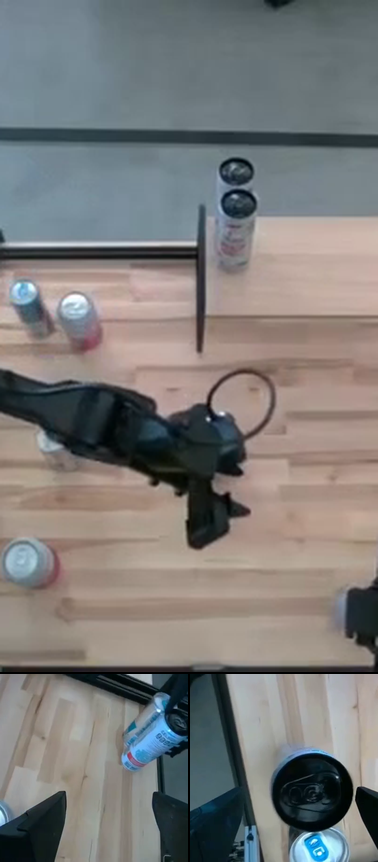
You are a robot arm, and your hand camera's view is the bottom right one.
Operator: In the wrist camera image, does the gripper need to move up or down to point straight at the blue-topped can at (x=318, y=849)?
Robot: down
Operator: By how much, and which way, is the blue-topped can at (x=318, y=849) off to the side of the gripper, in mm? Count right as positive.
Robot: 14
Operator: How far are the fingers' ends from the black-topped can at (x=312, y=791), in mm?
Robot: 8
Operator: Along the approach axis only, how far from the fingertips to the blue-topped can at (x=318, y=849), in mm?
Robot: 14
